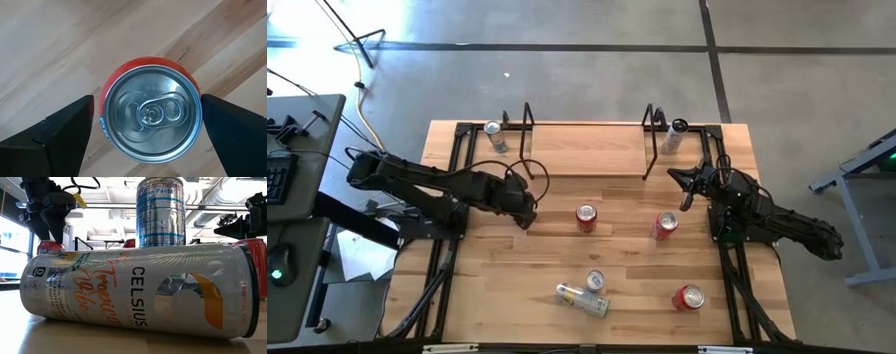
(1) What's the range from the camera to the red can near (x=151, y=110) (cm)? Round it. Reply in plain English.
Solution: The camera is separated from the red can near (x=151, y=110) by 10 cm.
